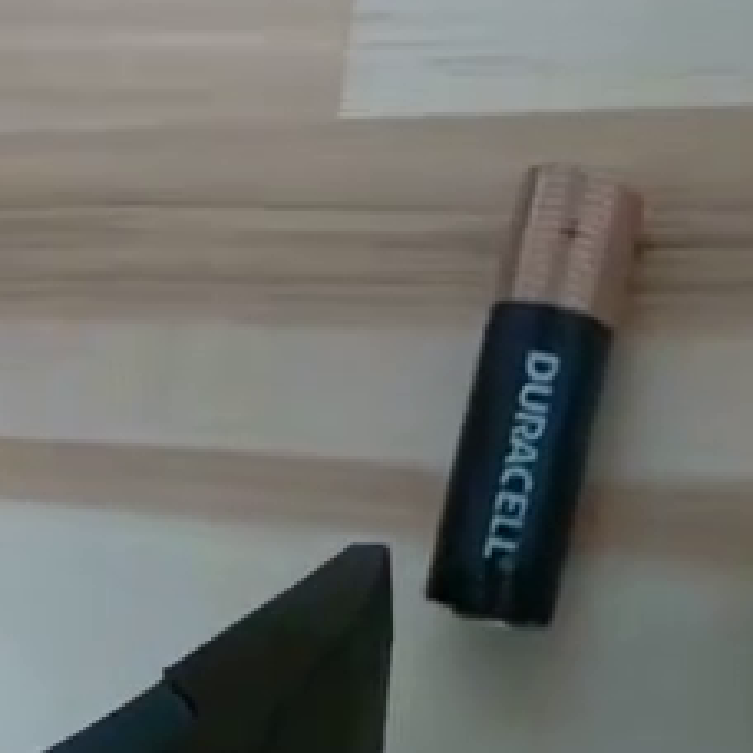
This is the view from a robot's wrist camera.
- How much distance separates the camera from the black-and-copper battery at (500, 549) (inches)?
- It's 4.2 in away.
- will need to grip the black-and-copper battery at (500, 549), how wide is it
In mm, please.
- About 13 mm, judging by the image.
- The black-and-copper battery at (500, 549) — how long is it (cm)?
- Best guess, 4.8 cm.
